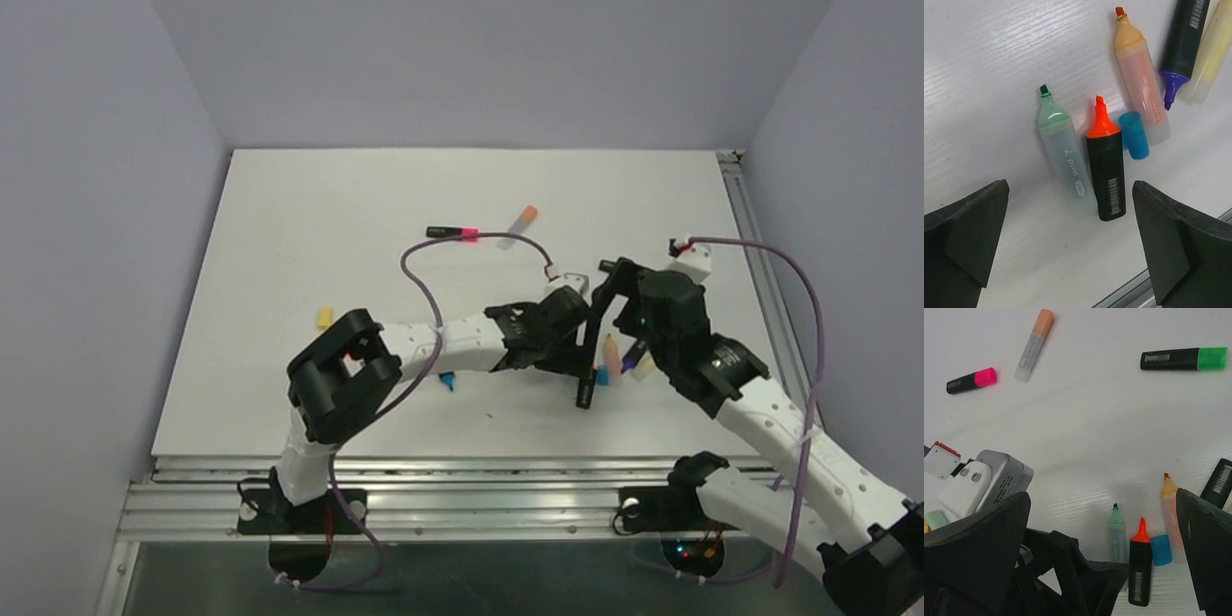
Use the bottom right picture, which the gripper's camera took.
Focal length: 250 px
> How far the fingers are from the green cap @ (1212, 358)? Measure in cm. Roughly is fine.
I'd put it at 24 cm.
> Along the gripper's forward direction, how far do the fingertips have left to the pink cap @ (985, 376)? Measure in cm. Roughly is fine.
Approximately 30 cm.
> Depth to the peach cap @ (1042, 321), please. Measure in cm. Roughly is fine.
Close to 39 cm.
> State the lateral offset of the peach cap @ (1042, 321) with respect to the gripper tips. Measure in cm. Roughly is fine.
10 cm to the left, approximately.
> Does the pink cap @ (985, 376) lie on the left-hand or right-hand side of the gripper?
Going by the photo, left.
